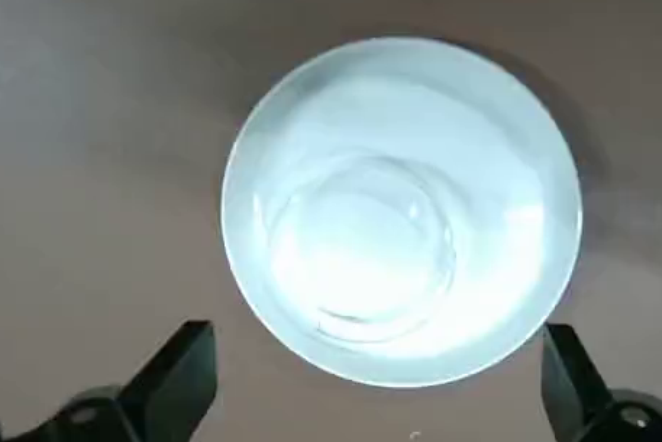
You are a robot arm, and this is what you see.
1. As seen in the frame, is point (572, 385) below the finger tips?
yes
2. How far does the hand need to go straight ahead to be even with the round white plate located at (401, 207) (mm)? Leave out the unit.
155
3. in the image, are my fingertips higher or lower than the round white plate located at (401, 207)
lower
